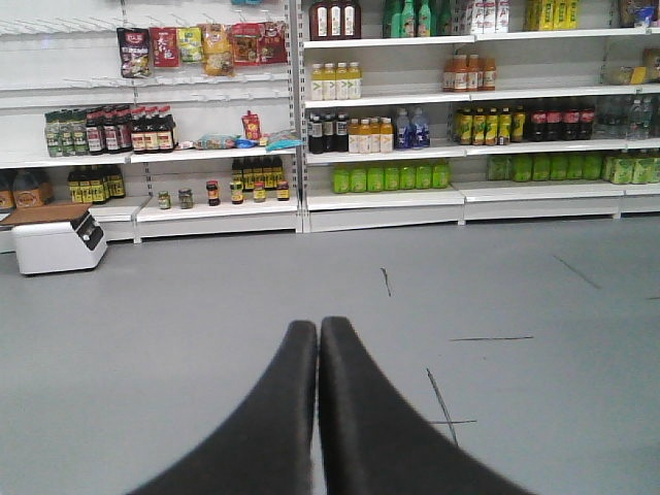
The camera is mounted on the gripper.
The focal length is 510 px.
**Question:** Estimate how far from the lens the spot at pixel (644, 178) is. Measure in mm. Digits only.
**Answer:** 2938

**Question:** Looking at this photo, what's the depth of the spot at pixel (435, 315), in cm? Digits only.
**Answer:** 196.6

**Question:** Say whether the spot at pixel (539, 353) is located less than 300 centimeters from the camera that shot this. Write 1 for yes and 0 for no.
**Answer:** 1

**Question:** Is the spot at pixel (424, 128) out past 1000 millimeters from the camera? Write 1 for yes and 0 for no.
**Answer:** 1

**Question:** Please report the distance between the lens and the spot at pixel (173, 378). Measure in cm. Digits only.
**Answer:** 164.0

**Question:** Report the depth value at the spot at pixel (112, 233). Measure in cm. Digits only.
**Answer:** 278.2

